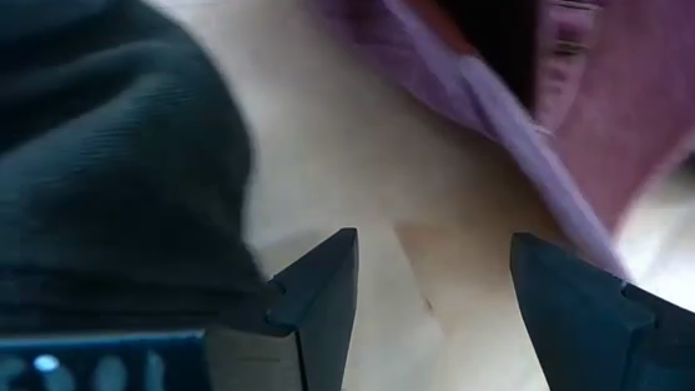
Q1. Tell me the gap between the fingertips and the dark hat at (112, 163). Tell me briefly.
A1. Straight-line range from the fingertips to the dark hat at (112, 163): 8.0cm.

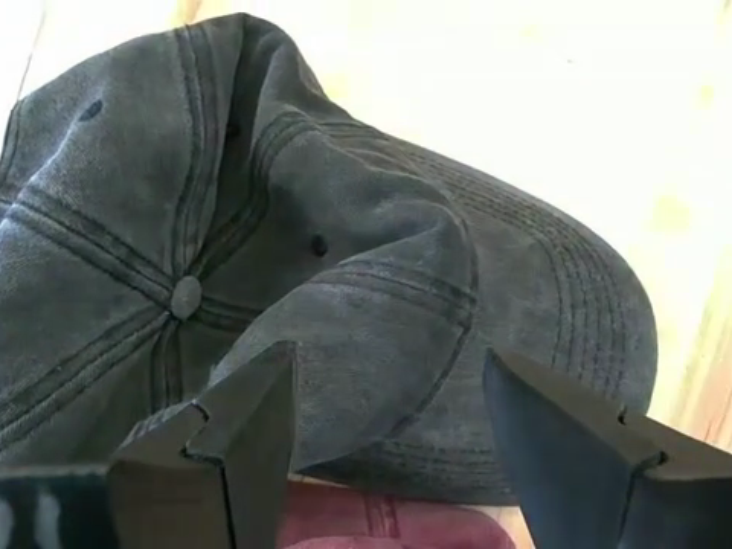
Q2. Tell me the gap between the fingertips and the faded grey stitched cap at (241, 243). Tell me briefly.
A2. Straight-line range from the fingertips to the faded grey stitched cap at (241, 243): 8.7cm.

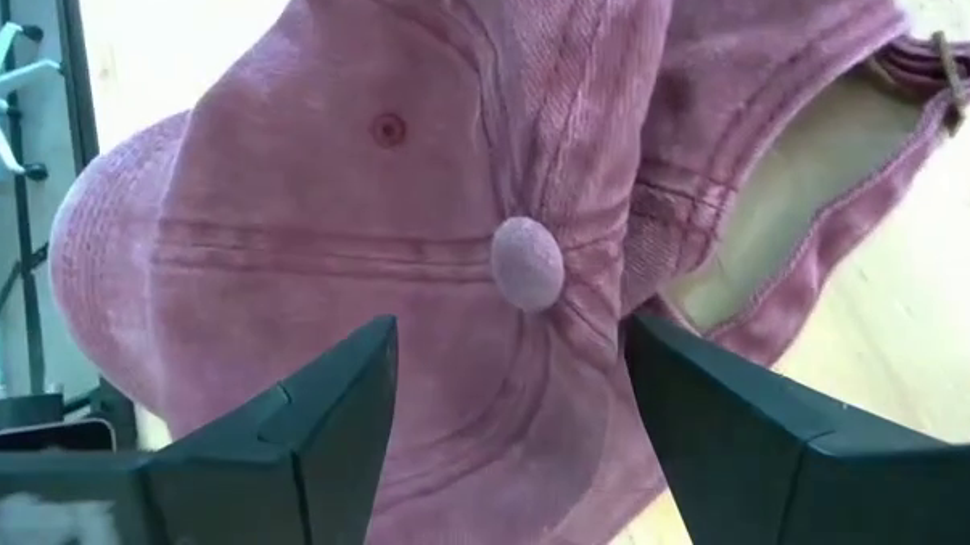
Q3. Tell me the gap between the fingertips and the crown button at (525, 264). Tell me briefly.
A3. Straight-line range from the fingertips to the crown button at (525, 264): 2.3cm.

